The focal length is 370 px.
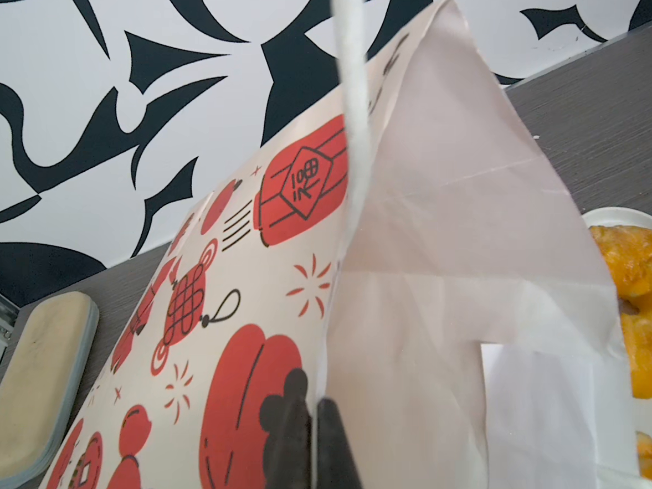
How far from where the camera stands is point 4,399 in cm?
35.6

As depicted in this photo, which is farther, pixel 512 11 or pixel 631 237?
pixel 512 11

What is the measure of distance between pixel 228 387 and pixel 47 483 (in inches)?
5.97

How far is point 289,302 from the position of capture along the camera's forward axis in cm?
11.8

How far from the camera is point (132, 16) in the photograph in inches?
14.69

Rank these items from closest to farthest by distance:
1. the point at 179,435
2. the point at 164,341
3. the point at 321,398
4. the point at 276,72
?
the point at 321,398
the point at 179,435
the point at 164,341
the point at 276,72

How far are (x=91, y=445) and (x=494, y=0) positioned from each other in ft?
2.013

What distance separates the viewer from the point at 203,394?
12.9cm

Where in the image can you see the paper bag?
(453,268)

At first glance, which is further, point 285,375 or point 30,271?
point 30,271

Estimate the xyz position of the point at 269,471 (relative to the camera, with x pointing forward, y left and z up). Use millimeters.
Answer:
(74, 11, -40)

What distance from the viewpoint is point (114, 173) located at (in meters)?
0.471

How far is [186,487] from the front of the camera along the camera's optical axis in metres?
0.116

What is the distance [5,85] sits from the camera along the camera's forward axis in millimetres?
372

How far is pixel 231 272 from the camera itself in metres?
0.153

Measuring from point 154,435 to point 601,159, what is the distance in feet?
1.601

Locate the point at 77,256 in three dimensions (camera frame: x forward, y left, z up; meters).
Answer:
(0.525, 0.362, -0.015)

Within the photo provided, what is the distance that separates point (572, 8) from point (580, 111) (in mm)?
182
